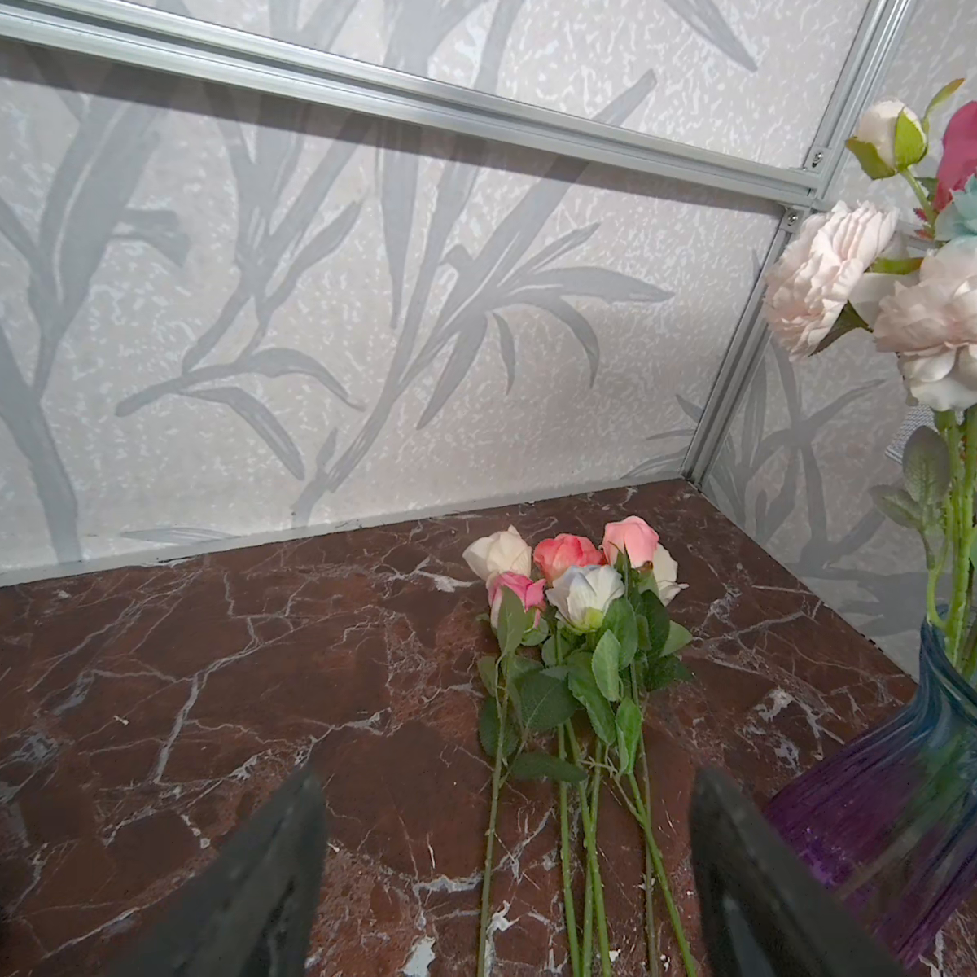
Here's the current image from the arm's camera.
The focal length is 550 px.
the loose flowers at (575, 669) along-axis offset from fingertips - 29.2 centimeters
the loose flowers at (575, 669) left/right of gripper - Right
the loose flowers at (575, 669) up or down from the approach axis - Down
